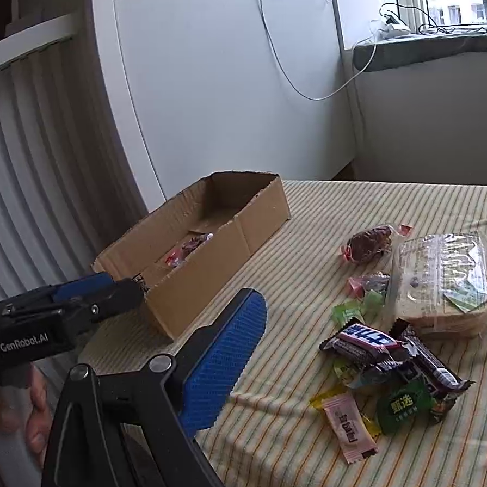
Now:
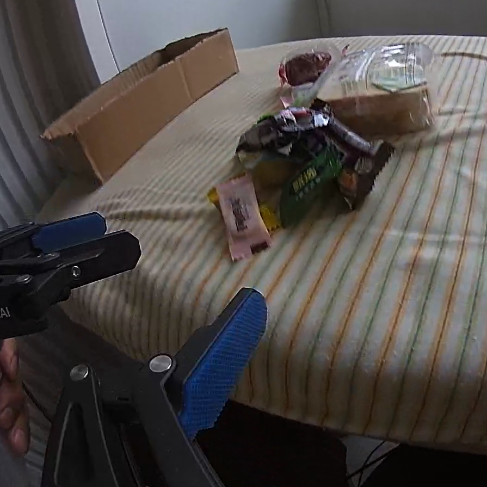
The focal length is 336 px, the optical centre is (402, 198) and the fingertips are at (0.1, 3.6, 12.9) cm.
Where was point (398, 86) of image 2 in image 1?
[469, 304]
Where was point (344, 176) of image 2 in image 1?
[435, 405]
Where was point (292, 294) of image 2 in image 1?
out of view
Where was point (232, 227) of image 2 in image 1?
[343, 438]
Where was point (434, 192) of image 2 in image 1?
out of view
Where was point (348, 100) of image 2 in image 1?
[427, 319]
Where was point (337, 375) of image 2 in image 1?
out of view
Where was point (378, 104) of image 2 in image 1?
[453, 323]
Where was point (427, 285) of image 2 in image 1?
out of view
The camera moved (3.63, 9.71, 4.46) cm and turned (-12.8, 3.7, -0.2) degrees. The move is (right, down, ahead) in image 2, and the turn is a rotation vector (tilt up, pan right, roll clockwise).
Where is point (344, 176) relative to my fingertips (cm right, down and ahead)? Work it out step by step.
Match in image 1: (435, 405)
Lens distortion: too large to triangulate
Estimated depth ≈ 16.4 cm
Right of the camera = (x - centre x) * depth / focal length = (344 - 402) * 16.4 / 336 = -2.8 cm
Down from the camera = (y - centre y) * depth / focal length = (176 - 198) * 16.4 / 336 = -1.1 cm
From the fingertips = (right, down, depth) - fingertips = (-2.8, -1.1, 16.4) - (0.1, 3.6, 12.9) = (-2.9, -4.7, 3.5) cm
Is that point where the fingertips would close? no
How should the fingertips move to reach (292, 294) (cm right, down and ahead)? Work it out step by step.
Match in image 1: out of view, so can't triangulate
Estimated depth ≈ 13.4 cm
Right of the camera ≈ -4.7 cm
Down from the camera ≈ 4.1 cm
From the fingertips = (right, down, depth) - fingertips = (-4.7, 4.1, 13.4) - (0.1, 3.6, 12.9) = (-4.8, 0.5, 0.5) cm
Is that point where the fingertips would close? maybe
